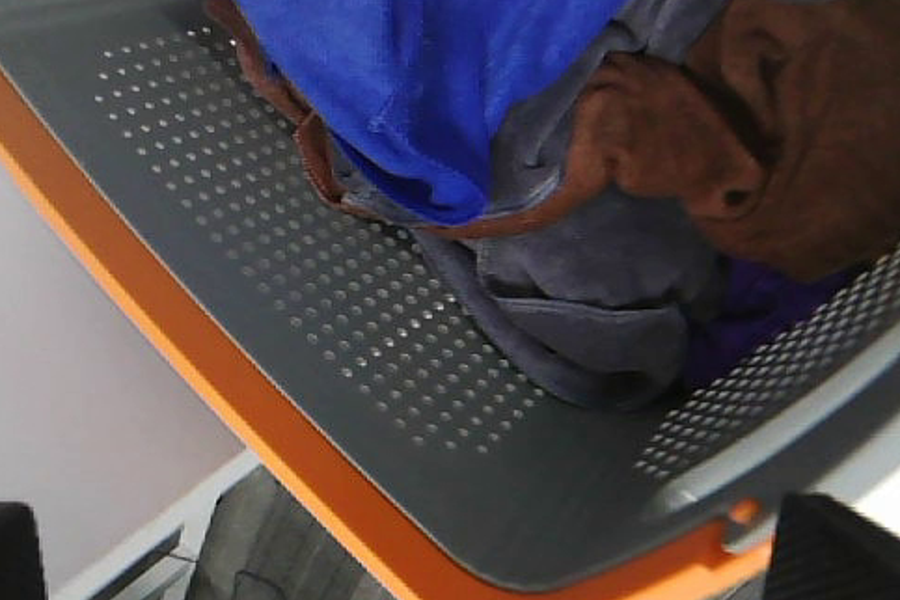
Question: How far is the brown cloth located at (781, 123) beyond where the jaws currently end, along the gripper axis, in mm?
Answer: 224 mm

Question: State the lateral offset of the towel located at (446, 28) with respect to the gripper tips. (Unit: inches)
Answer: 0.8 in to the right

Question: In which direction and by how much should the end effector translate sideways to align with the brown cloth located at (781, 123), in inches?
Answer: 5.3 in to the right

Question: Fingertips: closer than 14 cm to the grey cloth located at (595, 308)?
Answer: no

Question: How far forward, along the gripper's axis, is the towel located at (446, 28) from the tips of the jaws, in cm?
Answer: 27.3 cm

